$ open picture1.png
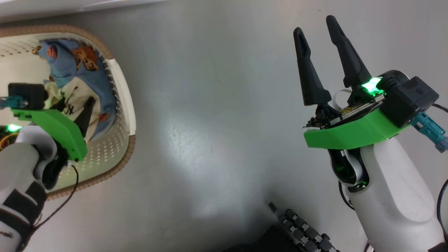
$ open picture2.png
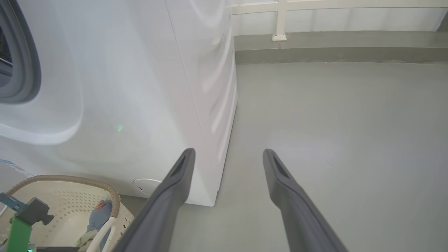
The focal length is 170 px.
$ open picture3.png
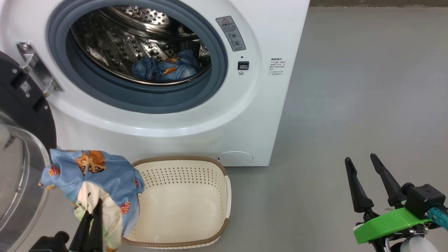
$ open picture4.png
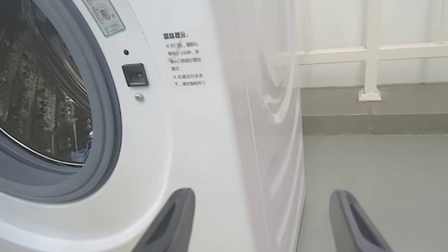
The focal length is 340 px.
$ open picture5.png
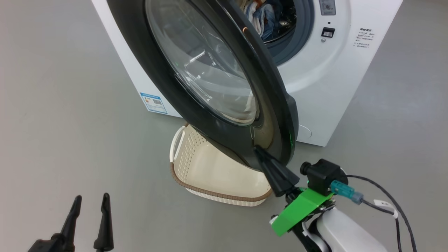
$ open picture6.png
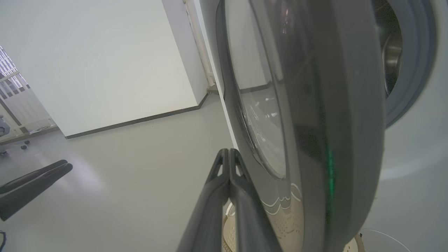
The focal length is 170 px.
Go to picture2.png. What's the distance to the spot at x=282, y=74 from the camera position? 0.822 m.
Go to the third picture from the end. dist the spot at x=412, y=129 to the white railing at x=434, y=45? 0.275 m.
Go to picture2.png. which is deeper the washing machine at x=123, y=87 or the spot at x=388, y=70 The spot at x=388, y=70.
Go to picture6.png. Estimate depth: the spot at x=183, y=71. 1.732 m.
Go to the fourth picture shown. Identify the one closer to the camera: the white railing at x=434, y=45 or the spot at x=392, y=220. The spot at x=392, y=220.
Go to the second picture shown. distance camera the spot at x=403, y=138 0.484 m.
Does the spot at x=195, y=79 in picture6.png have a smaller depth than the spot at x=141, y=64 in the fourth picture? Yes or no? No.
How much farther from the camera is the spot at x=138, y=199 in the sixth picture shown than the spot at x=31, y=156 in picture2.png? 0.531 m.
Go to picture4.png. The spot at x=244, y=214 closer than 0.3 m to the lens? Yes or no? No.
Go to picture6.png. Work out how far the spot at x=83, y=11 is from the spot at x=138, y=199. 1.647 m.
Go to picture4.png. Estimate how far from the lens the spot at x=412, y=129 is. 1.064 m.
